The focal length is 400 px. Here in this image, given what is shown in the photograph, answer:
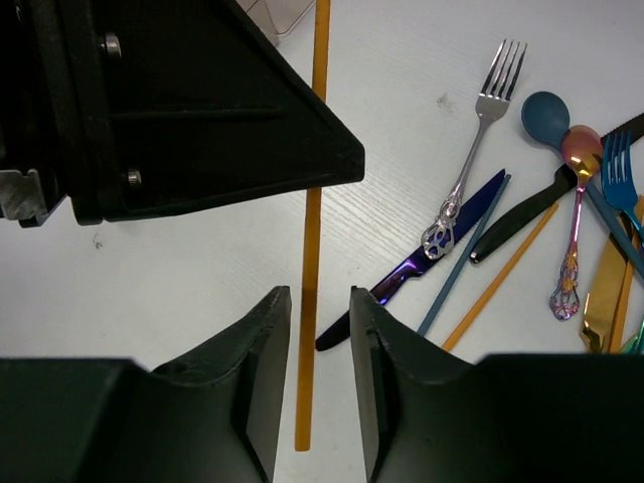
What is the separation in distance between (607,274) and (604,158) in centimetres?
9.0

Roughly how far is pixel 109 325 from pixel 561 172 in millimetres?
411

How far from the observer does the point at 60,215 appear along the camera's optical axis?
0.41 meters

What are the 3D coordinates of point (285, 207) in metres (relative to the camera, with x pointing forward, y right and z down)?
(0.358, -0.030, -0.029)

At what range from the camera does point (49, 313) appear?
0.38 m

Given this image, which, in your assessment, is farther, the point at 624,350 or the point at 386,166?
the point at 386,166

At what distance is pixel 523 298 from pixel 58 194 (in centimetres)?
30.5

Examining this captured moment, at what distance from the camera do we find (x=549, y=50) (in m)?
0.35

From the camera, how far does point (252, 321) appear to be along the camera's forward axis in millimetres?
105

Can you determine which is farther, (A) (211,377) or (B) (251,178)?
(B) (251,178)

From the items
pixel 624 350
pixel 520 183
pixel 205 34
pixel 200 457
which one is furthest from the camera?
pixel 520 183

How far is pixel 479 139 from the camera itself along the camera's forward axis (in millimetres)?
335

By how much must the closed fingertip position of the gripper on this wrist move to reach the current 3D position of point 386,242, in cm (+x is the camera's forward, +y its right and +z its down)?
(18.2, 5.7, -1.9)

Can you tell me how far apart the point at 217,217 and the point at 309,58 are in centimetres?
18.5

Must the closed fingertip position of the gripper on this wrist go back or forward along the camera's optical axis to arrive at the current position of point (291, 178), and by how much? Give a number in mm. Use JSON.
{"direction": "back", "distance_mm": 29}

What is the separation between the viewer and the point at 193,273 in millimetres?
357

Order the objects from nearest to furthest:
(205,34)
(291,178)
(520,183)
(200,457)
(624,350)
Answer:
1. (200,457)
2. (205,34)
3. (291,178)
4. (624,350)
5. (520,183)

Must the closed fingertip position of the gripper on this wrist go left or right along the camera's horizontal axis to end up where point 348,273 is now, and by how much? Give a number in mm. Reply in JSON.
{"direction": "right", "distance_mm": 25}

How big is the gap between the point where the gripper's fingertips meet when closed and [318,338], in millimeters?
178

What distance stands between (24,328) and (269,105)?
15.61 inches

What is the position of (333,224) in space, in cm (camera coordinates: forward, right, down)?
(34.5, 1.3, -1.3)

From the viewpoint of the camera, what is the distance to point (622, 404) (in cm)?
3.0

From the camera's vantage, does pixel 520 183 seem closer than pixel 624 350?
No

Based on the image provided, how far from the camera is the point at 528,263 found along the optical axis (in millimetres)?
305

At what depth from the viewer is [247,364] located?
78 millimetres

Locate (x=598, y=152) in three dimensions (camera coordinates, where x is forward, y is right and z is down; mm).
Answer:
(308, 220, -69)

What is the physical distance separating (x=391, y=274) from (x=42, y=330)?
1.082ft
